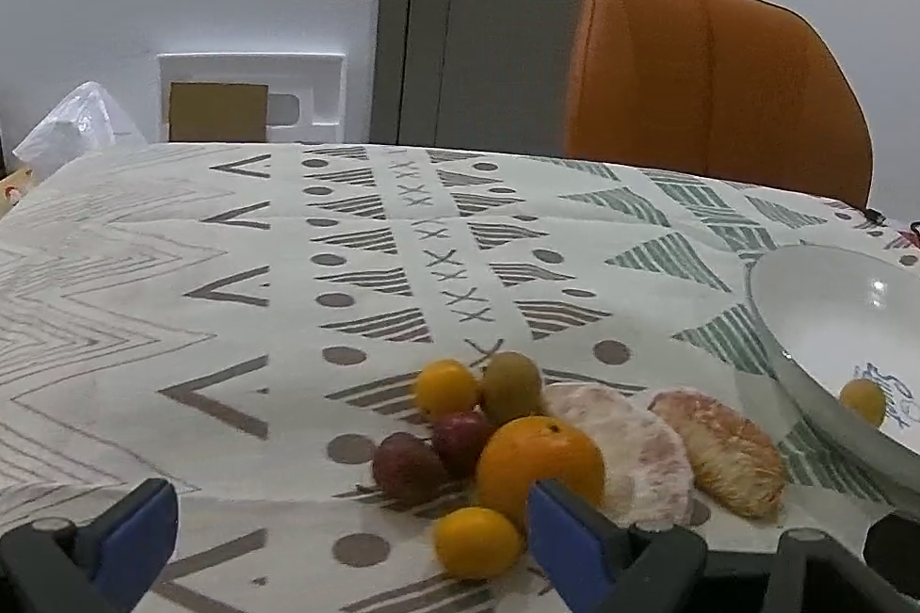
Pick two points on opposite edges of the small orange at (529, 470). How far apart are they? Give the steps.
True span ~ 4.3 cm
Endpoints: (477, 489), (598, 447)
Span in the image = sqrt((598 - 477)**2 + (489 - 447)**2) = 128 px
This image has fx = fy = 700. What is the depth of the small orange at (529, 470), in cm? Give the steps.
Depth = focal length * true span / span in the image = 700 * 4.3 / 128 = 23.5 cm
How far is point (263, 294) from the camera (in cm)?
33.4
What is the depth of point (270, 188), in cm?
44.6
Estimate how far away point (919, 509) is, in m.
0.23
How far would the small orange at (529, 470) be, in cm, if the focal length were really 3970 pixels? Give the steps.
Depth = focal length * true span / span in the image = 3970 * 4.3 / 128 = 133.4 cm
